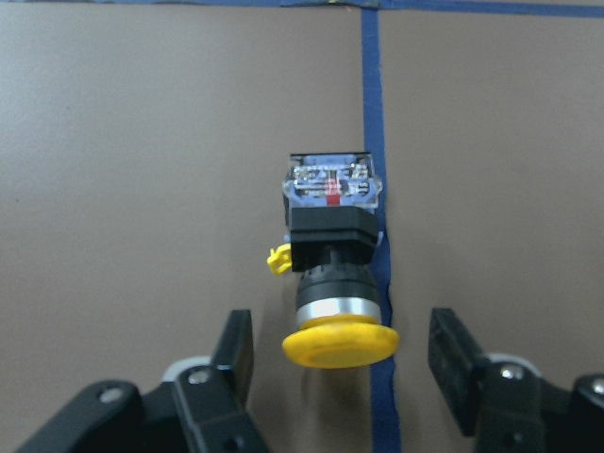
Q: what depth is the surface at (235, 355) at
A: 12.6 cm.
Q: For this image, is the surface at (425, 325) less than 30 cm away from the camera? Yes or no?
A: Yes.
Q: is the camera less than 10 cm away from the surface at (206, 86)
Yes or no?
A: No.
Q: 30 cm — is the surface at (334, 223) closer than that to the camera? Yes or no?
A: Yes.
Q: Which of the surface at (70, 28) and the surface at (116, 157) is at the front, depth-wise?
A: The surface at (116, 157).
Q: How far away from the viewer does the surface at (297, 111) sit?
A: 21.6 cm.
